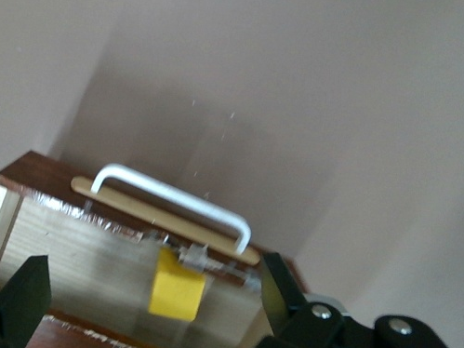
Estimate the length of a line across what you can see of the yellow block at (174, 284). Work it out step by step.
Real size ≈ 4.9 cm
Edge pixels: (154, 280), (203, 290)
Size in pixels = √((203 - 154)² + (290 - 280)²) = 50 px
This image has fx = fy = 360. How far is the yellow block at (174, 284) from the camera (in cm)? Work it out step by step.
Depth = focal length · real size / size in pixels = 360 · 4.9 / 50 = 35.3 cm
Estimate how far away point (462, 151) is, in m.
0.489
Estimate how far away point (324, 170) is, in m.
0.503
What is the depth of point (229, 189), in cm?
51.3
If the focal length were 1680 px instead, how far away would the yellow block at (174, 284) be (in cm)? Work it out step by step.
Depth = focal length · real size / size in pixels = 1680 · 4.9 / 50 = 164.6 cm
